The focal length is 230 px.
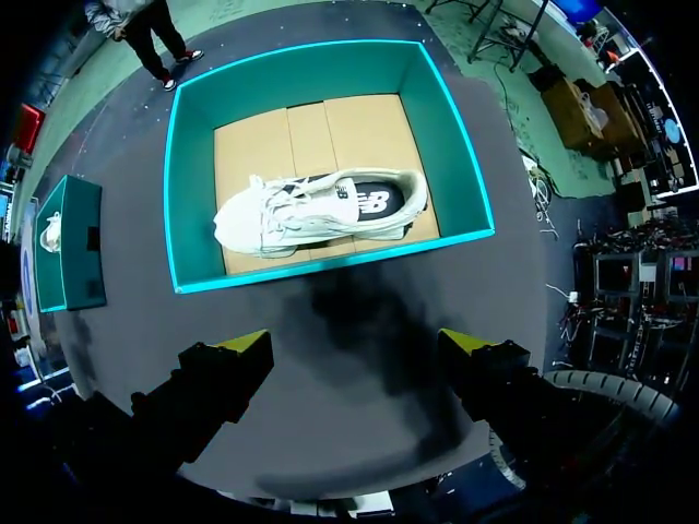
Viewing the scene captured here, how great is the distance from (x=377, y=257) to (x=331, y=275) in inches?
5.89

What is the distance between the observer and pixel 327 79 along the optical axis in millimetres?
295

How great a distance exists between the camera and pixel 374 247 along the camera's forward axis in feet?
1.15

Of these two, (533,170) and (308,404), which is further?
(533,170)

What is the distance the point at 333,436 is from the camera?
34.2 centimetres

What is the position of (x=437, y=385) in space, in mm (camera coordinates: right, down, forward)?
(156, 254, 363)

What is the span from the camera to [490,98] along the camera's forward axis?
399mm

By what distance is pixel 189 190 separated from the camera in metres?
0.25

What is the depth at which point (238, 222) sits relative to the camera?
0.896 ft

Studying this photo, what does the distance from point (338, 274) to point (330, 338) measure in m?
0.10

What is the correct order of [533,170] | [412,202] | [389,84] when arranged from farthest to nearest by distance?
1. [533,170]
2. [389,84]
3. [412,202]

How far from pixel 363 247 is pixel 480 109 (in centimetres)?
41.4

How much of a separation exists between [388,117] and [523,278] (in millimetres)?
419

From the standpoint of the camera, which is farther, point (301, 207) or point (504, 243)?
point (504, 243)

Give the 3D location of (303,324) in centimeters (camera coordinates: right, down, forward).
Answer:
(-8.1, 11.5, 34.6)

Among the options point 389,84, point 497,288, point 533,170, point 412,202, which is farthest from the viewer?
point 533,170

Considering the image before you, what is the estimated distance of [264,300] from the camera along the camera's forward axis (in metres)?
0.34

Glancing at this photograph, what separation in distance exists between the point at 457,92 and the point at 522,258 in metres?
0.39

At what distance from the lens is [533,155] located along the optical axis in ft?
4.04

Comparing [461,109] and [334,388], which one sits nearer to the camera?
[334,388]

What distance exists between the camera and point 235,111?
30.9cm

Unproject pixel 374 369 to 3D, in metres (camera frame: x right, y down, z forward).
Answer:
(0.033, 0.199, 0.354)

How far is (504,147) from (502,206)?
0.14 metres
